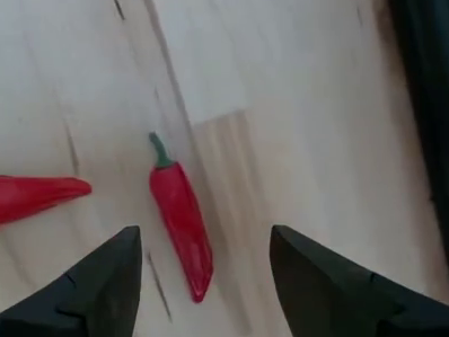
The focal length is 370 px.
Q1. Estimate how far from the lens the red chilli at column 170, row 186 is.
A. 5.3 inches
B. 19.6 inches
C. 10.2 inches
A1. A

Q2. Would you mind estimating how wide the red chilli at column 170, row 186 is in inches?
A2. 0.5 inches

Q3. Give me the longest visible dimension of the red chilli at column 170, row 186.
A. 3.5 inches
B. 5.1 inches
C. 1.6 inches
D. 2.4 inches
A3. D

